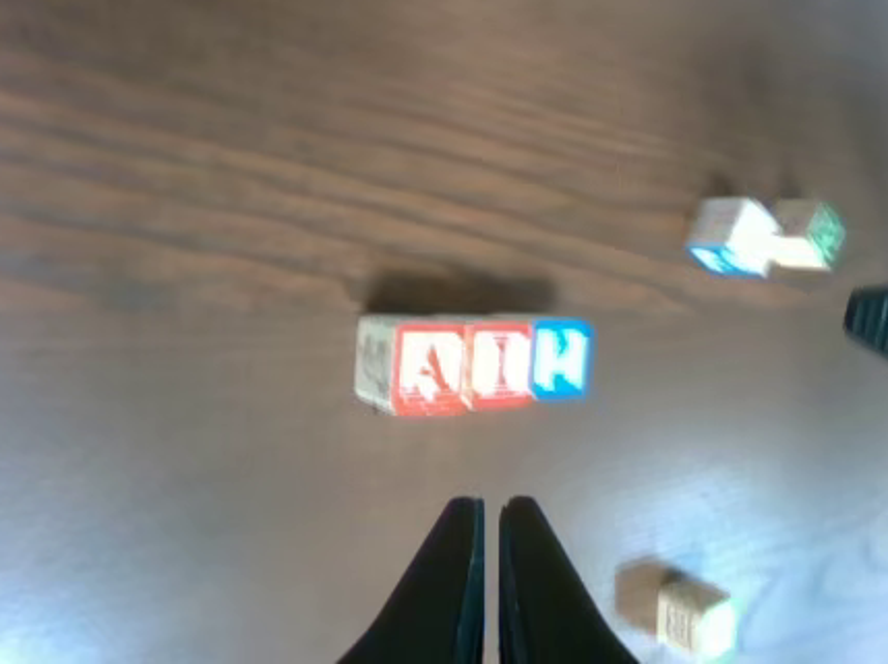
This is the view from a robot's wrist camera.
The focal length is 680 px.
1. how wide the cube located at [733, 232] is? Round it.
4 cm
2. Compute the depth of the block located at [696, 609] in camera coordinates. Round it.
35 cm
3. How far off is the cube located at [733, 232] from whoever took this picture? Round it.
34 cm
